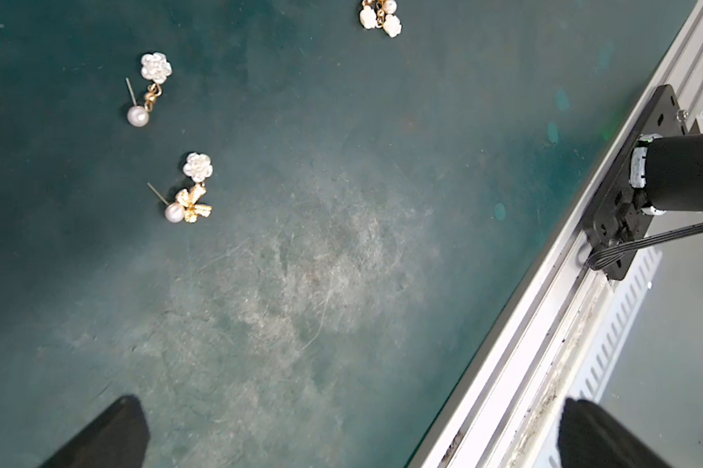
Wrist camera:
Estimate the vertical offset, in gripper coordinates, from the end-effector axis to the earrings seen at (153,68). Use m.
0.047 m up
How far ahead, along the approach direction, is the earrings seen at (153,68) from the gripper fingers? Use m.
approx. 0.121 m
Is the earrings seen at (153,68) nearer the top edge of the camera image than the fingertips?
yes
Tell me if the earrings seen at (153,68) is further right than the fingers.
no
